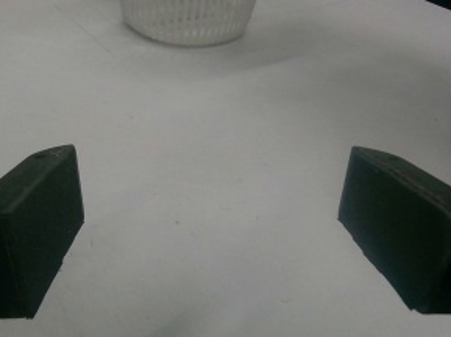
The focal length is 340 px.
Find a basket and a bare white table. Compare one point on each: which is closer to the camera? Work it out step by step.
Basket: pixel (188, 21), depth ≈ 28.2 cm
Bare white table: pixel (200, 194), depth ≈ 18.6 cm
Comparison: 18.6 < 28.2
Closer to the camera: bare white table
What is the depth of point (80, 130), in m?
0.208
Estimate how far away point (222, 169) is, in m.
0.202
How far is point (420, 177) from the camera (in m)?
0.084
